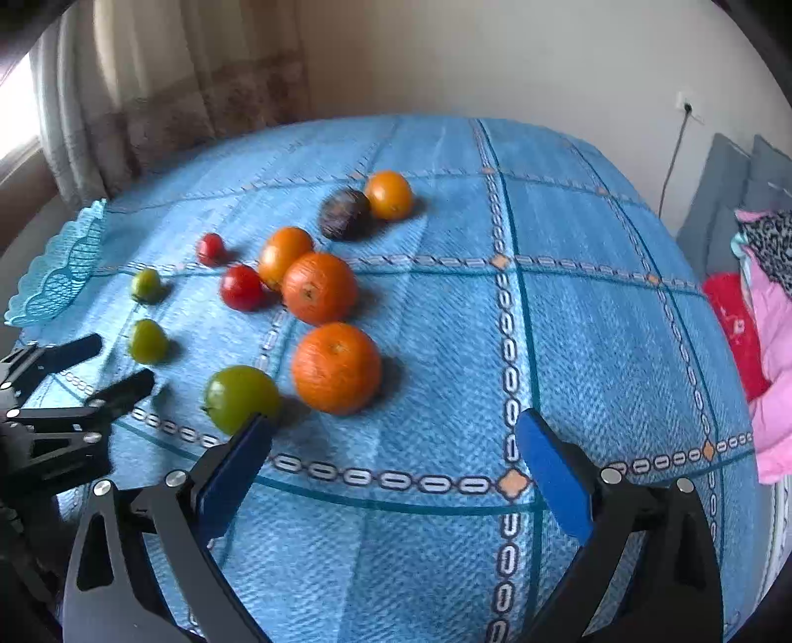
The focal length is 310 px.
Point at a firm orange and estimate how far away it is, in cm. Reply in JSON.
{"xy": [336, 365], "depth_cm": 11.7}
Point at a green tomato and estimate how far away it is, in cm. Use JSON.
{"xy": [240, 391], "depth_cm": 11.3}
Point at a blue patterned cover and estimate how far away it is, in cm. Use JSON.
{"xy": [534, 282], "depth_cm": 16.4}
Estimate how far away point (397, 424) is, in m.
0.13
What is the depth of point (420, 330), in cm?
15.5
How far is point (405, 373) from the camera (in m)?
0.14
